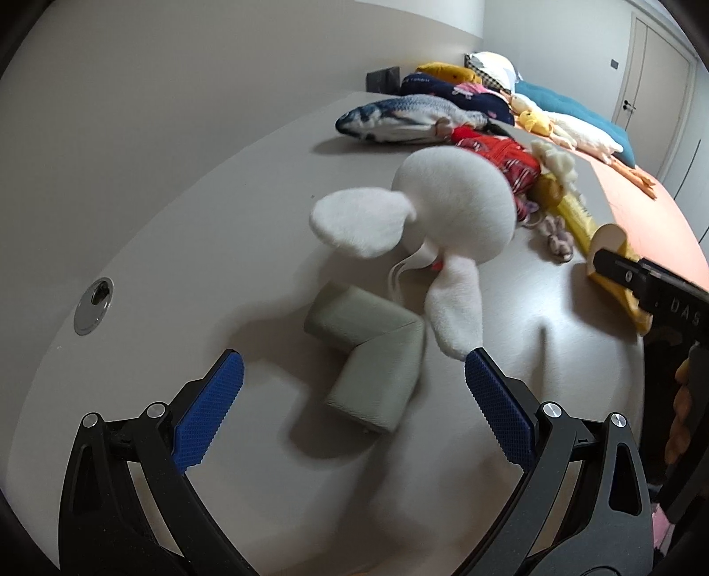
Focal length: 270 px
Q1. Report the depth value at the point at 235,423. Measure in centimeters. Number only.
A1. 12.1

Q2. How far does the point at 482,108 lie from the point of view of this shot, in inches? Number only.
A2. 18.3

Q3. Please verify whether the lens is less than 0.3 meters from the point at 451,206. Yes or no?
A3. yes

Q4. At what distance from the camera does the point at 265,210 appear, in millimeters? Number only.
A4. 227

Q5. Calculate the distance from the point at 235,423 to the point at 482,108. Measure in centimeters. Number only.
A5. 66.5

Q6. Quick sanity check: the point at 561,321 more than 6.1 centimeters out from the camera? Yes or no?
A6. yes

